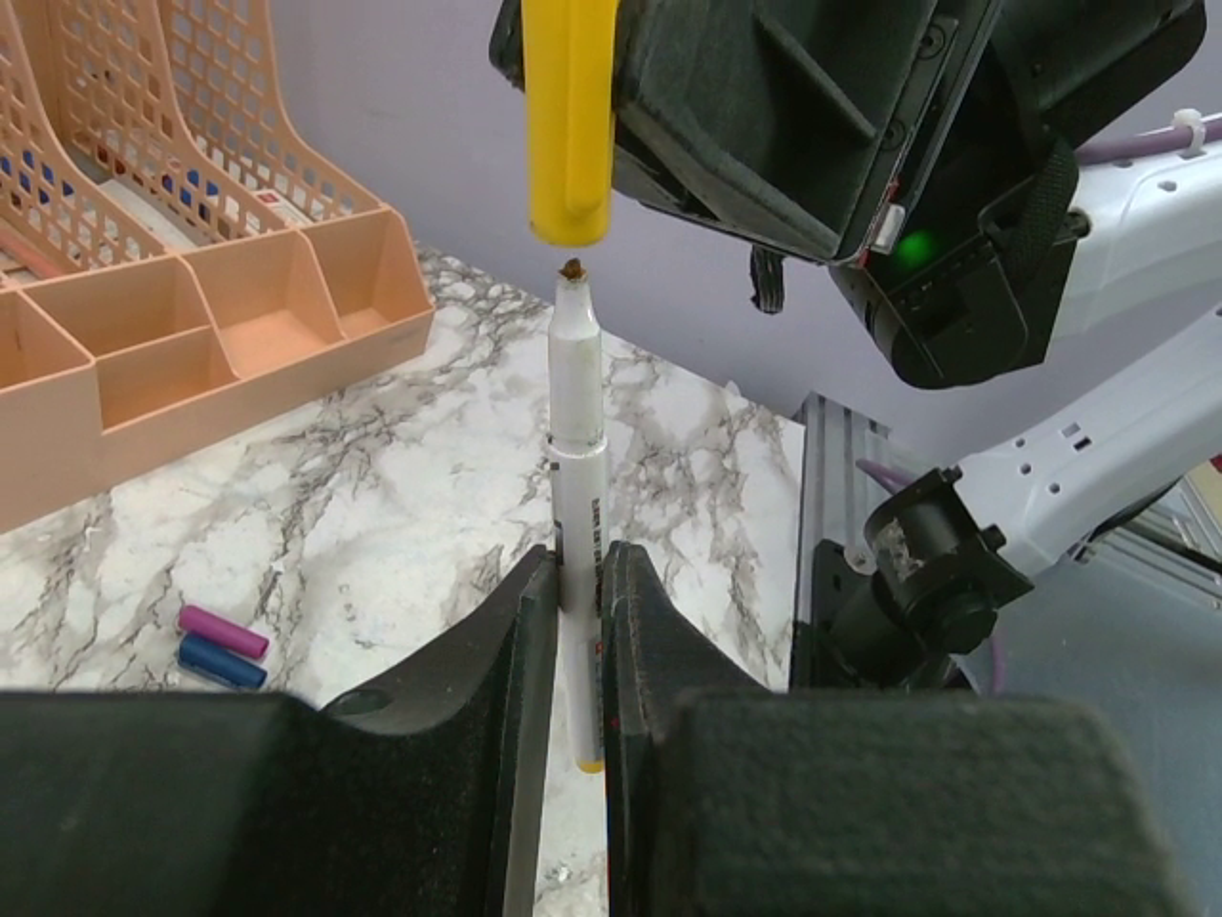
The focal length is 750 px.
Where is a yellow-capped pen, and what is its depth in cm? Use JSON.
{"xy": [566, 33], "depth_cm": 8.2}
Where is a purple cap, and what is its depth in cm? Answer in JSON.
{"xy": [201, 621], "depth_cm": 35.5}
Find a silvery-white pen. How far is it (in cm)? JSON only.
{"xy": [575, 335], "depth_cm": 11.3}
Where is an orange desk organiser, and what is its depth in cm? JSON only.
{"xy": [159, 348], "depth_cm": 40.4}
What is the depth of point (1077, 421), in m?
0.39
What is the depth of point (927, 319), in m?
0.26
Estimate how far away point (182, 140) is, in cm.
49.6
